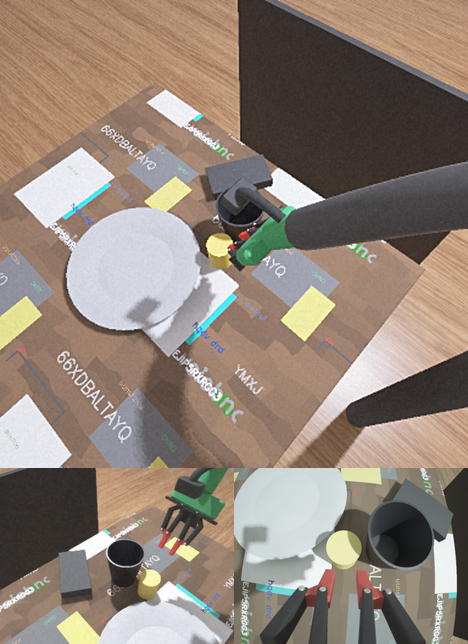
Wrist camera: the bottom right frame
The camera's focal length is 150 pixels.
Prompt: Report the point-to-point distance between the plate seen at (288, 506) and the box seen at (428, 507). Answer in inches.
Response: 11.1 inches

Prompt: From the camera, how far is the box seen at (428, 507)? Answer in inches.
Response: 10.3 inches

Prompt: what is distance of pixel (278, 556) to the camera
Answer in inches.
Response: 9.1 inches

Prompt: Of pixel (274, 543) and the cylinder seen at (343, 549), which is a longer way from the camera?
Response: pixel (274, 543)

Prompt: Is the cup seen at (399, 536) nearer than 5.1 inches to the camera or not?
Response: nope

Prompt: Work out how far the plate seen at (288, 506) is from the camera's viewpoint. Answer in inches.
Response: 10.4 inches

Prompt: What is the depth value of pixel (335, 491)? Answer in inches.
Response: 10.5 inches

